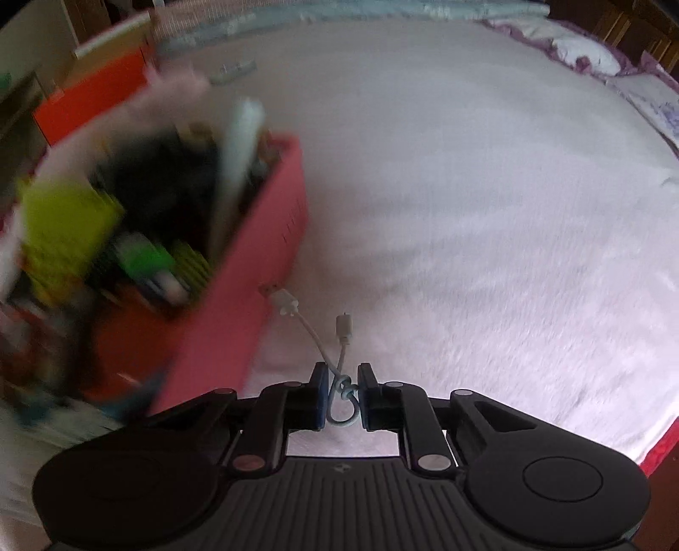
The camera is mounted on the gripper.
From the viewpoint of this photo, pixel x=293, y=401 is 0.094 meters away.
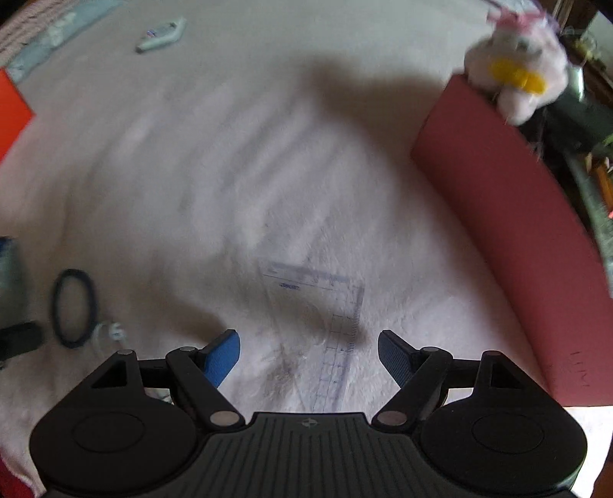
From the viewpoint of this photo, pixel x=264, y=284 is 0.183 meters away.
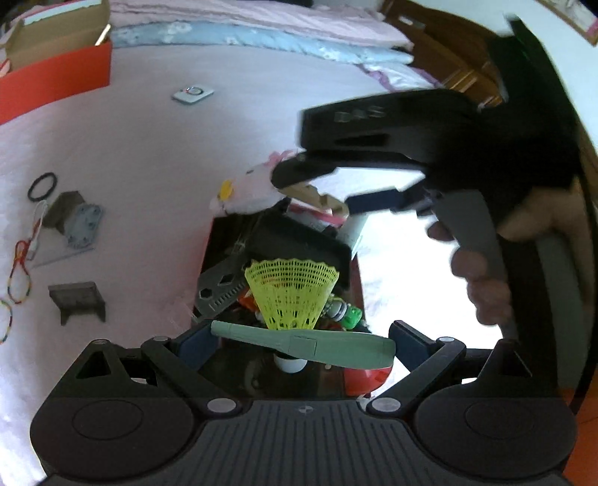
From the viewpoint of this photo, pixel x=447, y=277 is 0.525 meters away.
